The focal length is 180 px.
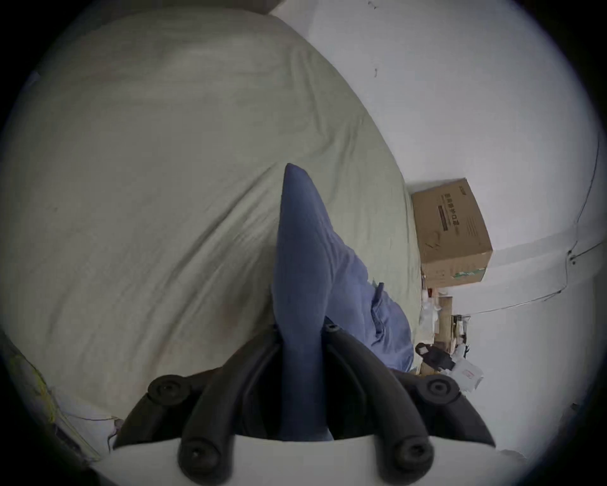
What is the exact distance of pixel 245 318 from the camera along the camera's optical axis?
0.459 feet

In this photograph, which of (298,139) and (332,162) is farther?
(332,162)

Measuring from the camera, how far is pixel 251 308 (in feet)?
0.48

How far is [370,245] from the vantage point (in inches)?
14.24

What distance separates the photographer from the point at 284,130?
8.69 inches

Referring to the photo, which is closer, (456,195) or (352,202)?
(352,202)

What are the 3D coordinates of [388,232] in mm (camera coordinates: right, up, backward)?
(246, 33, -483)

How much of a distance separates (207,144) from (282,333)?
169 millimetres

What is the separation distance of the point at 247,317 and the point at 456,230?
1248mm

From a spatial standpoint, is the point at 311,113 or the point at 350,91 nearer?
the point at 311,113

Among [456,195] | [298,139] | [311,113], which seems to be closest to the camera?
[298,139]

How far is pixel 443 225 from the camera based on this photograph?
0.94m

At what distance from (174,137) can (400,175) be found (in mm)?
1153

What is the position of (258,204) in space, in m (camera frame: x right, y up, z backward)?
(-0.045, 0.038, -0.171)

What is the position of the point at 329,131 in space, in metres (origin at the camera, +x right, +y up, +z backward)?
(0.053, 0.234, -0.327)

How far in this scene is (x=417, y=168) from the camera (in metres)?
1.02

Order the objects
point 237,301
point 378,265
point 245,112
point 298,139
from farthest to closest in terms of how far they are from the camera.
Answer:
point 378,265 > point 298,139 > point 245,112 > point 237,301

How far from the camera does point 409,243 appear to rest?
721mm

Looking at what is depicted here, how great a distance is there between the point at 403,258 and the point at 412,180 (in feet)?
2.82

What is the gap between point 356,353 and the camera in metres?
0.07

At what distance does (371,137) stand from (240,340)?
0.79 meters

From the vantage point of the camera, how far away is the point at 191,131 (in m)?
0.12

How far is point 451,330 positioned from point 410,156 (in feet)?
5.93
